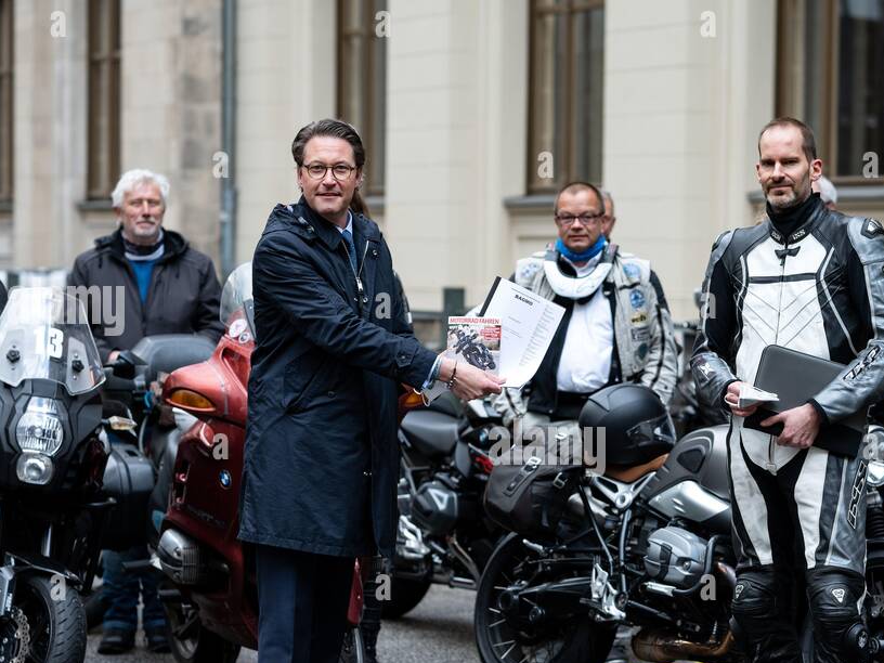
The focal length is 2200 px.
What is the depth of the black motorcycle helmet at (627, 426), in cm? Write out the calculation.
Edges: (588, 447), (668, 412)
Physical size ≈ 30.3 cm
Size in pixels = √((668 − 588)² + (447 − 412)²) = 87 px
Depth = focal length × physical size / size in pixels = 2200 × 30.3 / 87 = 766.2 cm
